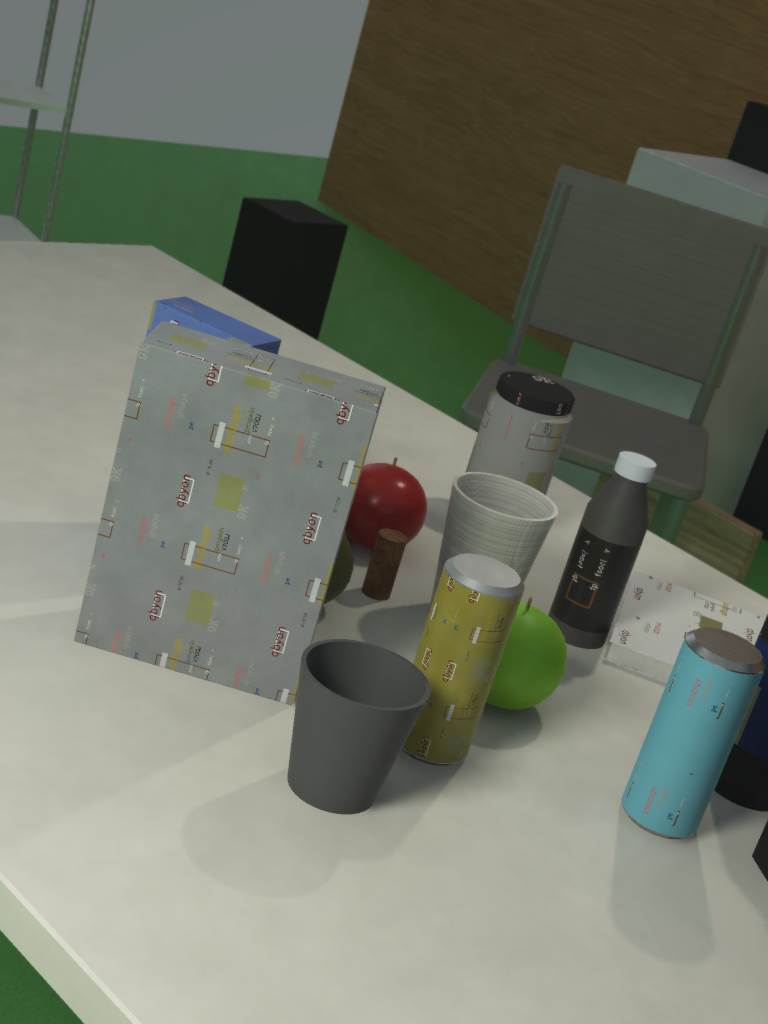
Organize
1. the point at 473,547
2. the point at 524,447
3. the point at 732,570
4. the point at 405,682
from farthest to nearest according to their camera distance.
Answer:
the point at 732,570
the point at 524,447
the point at 473,547
the point at 405,682

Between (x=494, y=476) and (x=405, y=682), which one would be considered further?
(x=494, y=476)

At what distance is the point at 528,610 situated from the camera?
107.7 centimetres

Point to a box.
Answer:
[225,510]

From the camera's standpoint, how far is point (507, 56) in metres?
5.24

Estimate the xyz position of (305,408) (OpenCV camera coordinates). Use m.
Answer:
(-0.049, -0.064, 0.938)

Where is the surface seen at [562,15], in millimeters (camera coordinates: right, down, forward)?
(588, -1636, 5005)

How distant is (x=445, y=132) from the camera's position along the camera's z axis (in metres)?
5.52

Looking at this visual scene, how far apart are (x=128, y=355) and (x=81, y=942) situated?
909 mm

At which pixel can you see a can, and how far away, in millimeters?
[692,732], 957 millimeters

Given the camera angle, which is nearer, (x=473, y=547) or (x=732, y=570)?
(x=473, y=547)

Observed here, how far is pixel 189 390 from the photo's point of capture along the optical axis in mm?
942

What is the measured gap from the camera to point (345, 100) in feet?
19.88

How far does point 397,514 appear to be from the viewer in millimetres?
1249

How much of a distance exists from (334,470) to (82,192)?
4541 millimetres

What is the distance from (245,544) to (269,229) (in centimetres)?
303.6

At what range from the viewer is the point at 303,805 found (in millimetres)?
911

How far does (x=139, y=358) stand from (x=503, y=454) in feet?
1.63

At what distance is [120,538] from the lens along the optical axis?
3.224ft
